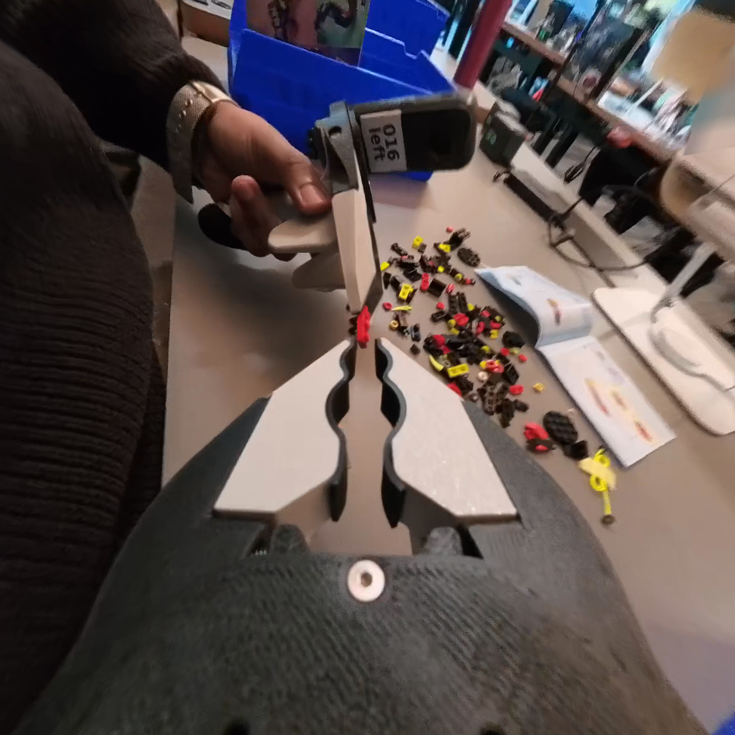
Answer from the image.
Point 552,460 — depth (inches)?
10.2 inches
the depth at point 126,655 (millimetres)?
42 millimetres
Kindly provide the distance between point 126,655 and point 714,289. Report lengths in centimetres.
382.5 centimetres
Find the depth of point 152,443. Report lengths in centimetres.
17.7 centimetres
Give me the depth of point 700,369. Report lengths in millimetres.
406 millimetres
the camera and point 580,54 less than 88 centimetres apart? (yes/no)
No
